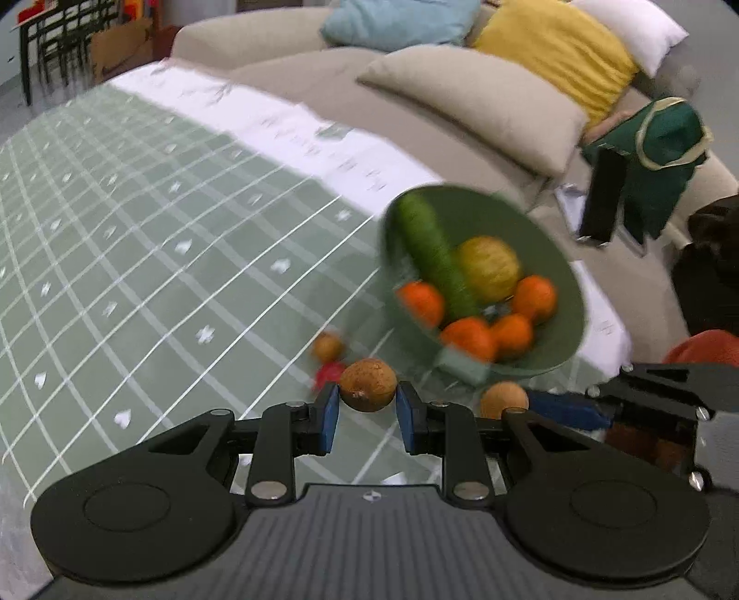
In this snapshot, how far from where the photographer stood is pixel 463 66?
1.824ft

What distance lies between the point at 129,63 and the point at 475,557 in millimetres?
2718

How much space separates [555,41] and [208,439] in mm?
1068

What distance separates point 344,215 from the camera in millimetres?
377

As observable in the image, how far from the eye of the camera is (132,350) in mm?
239

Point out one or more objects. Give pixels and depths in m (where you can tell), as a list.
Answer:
- small brown round fruit (368, 386): 0.144 m
- green bowl (554, 259): 0.308 m
- checked green tablecloth (139, 259): 0.288 m
- yellow-green fruit (492, 268): 0.299 m
- beige sofa (324, 74): 0.615 m
- green cloth (661, 153)

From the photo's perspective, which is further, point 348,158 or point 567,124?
point 567,124

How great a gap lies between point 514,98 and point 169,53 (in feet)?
7.245

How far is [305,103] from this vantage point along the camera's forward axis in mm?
528

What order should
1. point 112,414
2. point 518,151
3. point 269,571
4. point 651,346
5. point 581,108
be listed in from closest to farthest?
1. point 269,571
2. point 112,414
3. point 651,346
4. point 518,151
5. point 581,108

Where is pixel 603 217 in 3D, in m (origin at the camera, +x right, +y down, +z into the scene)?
(0.369, -0.144, 0.444)

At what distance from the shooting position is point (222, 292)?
290mm

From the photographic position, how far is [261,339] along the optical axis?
10.84 inches

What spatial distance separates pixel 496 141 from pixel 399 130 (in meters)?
0.173

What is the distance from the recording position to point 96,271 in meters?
0.269

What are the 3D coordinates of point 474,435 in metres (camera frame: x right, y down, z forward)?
(0.027, 0.034, 0.084)

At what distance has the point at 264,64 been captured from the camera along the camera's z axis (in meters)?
0.634

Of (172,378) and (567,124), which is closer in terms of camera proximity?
(172,378)
